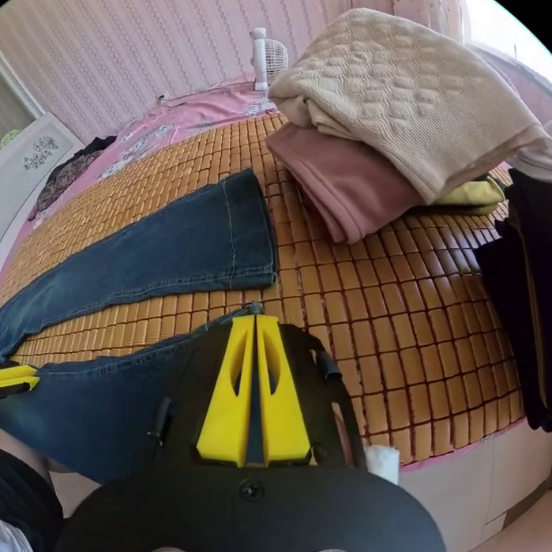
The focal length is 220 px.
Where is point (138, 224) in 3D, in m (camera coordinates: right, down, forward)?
(-0.248, -0.103, 0.357)

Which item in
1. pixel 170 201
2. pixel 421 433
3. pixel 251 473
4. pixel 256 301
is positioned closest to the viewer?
pixel 251 473

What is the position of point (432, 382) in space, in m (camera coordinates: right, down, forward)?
(0.151, 0.092, 0.164)

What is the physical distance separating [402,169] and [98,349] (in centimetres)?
41.2

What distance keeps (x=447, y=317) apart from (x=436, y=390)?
7.7 centimetres

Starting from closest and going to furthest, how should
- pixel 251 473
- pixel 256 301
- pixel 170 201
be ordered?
1. pixel 251 473
2. pixel 256 301
3. pixel 170 201

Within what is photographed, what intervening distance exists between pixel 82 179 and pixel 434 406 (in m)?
1.262

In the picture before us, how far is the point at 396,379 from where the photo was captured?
0.172 meters

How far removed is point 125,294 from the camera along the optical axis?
0.274 meters

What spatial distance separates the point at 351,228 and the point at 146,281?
266 millimetres

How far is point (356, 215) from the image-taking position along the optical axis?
198 millimetres

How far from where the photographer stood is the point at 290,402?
0.066m

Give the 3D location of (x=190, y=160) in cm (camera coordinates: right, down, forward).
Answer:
(-19.0, -27.7, 46.6)

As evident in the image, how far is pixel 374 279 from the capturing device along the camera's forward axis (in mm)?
231

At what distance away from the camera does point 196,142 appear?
1.713 feet

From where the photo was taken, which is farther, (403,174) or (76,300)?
(76,300)

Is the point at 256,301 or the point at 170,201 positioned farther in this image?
the point at 170,201

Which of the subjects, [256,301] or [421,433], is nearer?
[421,433]

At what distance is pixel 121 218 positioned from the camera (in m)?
0.408

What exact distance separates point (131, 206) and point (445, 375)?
1.968 feet

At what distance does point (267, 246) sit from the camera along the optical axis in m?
0.267

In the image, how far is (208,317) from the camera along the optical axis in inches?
9.32

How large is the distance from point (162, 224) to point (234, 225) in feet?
0.456
